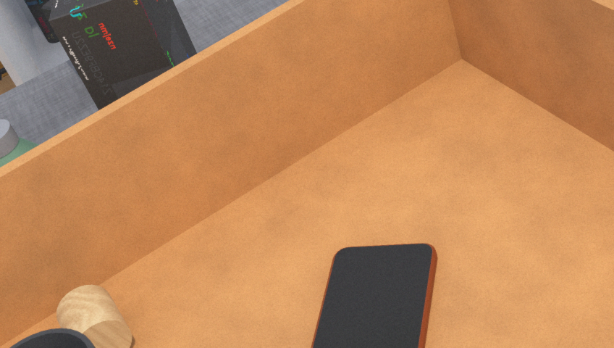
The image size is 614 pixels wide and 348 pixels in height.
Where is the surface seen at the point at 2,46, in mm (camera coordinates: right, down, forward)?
(-541, -226, 1663)

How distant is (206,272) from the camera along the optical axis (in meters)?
0.647

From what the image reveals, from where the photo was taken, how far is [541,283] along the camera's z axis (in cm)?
55.3

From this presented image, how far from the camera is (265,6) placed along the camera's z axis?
0.900 meters

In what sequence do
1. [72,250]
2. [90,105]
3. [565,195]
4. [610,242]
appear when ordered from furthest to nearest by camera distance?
[90,105], [72,250], [565,195], [610,242]

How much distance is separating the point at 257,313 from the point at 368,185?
12.6cm

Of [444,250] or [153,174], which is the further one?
[153,174]

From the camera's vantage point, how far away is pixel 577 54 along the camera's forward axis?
590 mm

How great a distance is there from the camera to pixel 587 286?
0.542 meters

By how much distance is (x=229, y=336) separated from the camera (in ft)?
1.958

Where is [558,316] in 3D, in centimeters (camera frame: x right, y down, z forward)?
(14.3, 8.1, 53.3)

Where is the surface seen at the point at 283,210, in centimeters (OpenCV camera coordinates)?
(-1.7, 2.6, 67.0)

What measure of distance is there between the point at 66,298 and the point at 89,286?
0.65 inches

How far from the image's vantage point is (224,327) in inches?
23.76

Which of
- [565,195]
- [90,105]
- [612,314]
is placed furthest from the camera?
[90,105]

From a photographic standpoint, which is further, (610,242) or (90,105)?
(90,105)

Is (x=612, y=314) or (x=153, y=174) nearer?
(x=612, y=314)

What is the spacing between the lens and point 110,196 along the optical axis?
0.640 m

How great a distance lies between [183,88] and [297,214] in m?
0.120

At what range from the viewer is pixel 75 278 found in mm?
658

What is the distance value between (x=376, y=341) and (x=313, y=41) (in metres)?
0.226

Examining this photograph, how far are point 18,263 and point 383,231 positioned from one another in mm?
246

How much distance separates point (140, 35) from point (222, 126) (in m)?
0.084
